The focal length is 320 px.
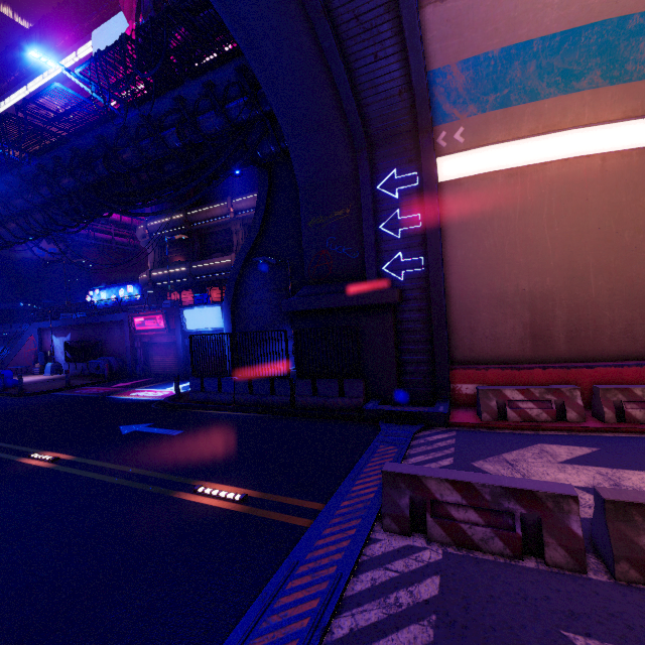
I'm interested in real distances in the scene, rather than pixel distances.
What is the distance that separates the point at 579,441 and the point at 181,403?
13278 mm

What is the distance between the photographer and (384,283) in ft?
36.5

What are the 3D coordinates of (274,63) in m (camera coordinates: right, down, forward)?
(-1.49, -8.03, 10.02)

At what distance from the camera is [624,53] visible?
28.6ft

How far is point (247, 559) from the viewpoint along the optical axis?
14.6 feet

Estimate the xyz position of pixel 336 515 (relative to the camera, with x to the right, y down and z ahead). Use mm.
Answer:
(220, 3123, 5219)

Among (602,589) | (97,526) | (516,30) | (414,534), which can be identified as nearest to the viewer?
(602,589)

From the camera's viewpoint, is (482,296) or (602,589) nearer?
(602,589)

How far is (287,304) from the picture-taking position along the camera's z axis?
12.2 meters

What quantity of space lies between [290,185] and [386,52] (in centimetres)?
793

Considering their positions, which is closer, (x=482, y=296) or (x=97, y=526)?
(x=97, y=526)

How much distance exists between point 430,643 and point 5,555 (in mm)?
6135

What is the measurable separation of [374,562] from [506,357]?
27.9ft

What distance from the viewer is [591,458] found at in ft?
22.1

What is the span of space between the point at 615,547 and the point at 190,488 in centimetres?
677

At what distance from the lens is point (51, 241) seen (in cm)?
4575

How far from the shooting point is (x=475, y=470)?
21.5 feet

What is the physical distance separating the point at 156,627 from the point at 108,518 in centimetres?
293

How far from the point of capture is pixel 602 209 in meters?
9.78

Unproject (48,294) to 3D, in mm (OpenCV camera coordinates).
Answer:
(-36456, -3693, 42969)

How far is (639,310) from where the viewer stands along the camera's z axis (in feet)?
31.7

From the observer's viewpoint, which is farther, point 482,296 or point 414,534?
point 482,296

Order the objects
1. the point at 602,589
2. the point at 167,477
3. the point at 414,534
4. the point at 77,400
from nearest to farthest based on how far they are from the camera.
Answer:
1. the point at 602,589
2. the point at 414,534
3. the point at 167,477
4. the point at 77,400
